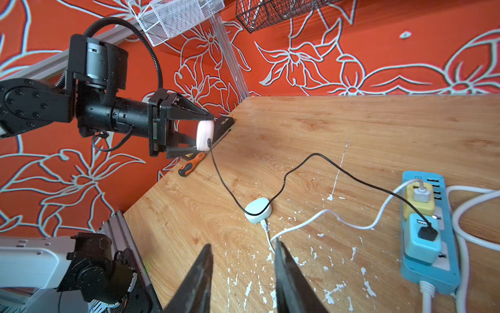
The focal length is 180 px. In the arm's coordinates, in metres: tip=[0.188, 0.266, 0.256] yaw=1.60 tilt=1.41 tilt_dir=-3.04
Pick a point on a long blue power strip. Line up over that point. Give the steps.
Long blue power strip: at (441, 274)
Spot straight below the gripper: below the picture
Gap right in the picture ≈ 0.163 m
Gap up in the picture ≈ 0.041 m
Picture right, in the arm's axes = (cos(yaw), sin(yaw)) = (cos(1.60), sin(1.60)) = (-0.029, 1.000)
Picture up, in the arm's axes = (-sin(yaw), cos(yaw)) = (-1.000, -0.029)
Move = gap right · picture right + gap up · picture up = 0.163 · (-0.029, 1.000) + 0.041 · (-1.000, -0.029) = (-0.046, 0.162) m
Goal = tip + move = (0.188, 0.266) + (-0.046, 0.162) = (0.142, 0.428) m
Distance to move = √((-0.046)² + 0.162²) = 0.168 m
Lined up to begin with (within 0.02 m)? 0.168 ≥ 0.02, so no
